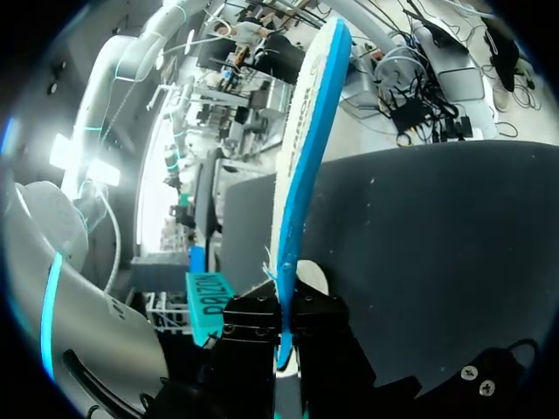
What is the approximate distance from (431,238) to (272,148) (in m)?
2.13

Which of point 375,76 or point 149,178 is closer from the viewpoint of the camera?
point 375,76

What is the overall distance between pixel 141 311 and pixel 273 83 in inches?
208.30

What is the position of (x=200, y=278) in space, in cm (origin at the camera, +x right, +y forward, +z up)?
(-33.6, 64.7, -24.7)

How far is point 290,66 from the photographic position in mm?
1542

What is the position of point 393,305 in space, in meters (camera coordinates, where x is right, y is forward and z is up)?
(0.115, 0.154, -0.096)

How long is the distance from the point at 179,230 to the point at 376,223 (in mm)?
5390

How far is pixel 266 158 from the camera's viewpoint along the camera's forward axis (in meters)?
2.17

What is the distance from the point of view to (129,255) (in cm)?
364.4

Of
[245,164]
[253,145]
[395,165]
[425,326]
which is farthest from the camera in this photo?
[253,145]

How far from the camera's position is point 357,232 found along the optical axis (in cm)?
21.0

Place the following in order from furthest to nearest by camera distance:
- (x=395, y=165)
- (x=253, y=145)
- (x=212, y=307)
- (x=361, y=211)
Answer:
(x=253, y=145) → (x=212, y=307) → (x=361, y=211) → (x=395, y=165)

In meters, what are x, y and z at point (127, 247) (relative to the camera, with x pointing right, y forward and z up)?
(-4.275, 3.597, -0.862)

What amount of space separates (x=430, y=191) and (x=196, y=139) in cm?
505.0

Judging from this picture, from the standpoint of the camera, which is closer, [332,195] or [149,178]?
[332,195]

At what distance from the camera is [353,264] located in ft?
0.69

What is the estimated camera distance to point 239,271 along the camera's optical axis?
21.54 inches

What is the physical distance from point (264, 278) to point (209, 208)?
1.03m

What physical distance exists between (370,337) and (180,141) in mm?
1617

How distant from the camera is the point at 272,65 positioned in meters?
1.51

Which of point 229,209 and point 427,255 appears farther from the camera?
point 229,209

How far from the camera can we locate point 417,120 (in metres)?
0.62

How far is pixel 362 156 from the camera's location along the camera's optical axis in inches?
8.45
